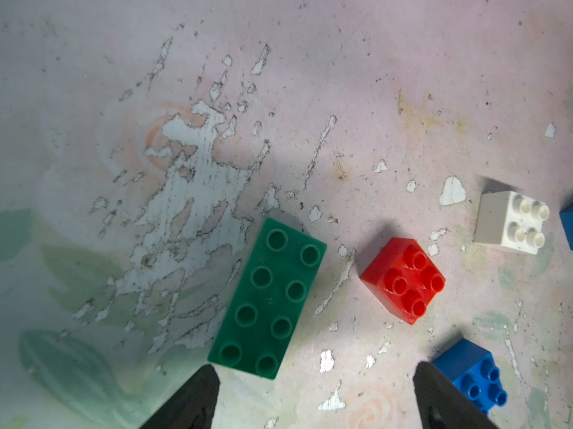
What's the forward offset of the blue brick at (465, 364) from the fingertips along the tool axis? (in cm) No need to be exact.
About 3 centimeters along the axis.
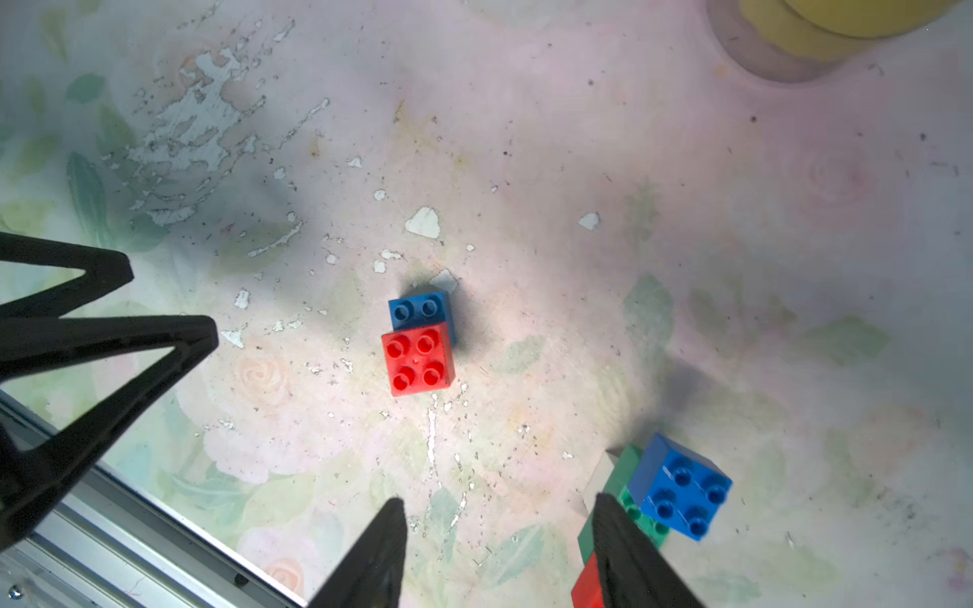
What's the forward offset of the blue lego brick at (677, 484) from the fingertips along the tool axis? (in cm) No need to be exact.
About 4 centimeters along the axis.
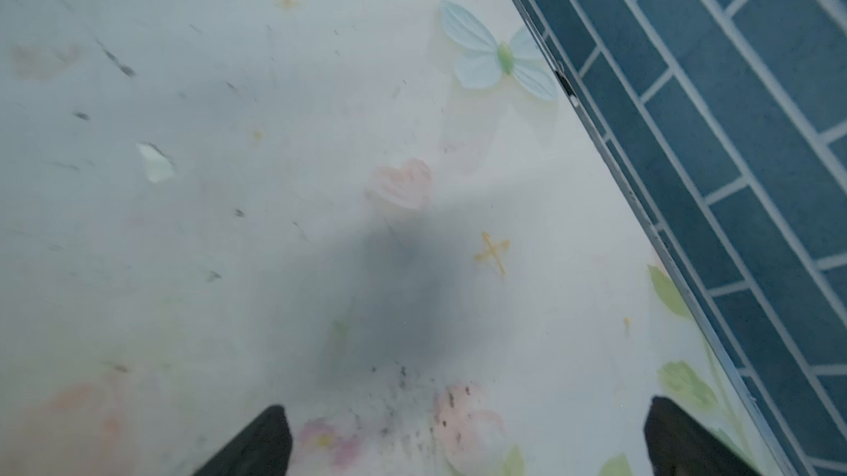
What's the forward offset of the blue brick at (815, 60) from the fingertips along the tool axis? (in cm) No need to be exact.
About 16 centimeters along the axis.
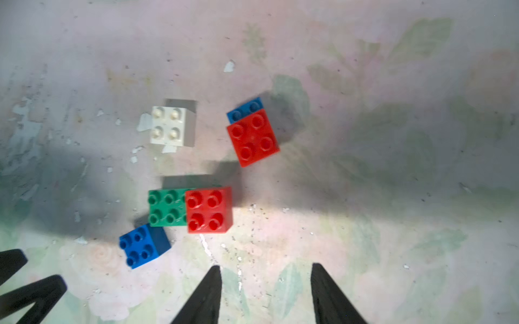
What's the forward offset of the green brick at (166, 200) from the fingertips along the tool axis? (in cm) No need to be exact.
About 7 centimeters along the axis.
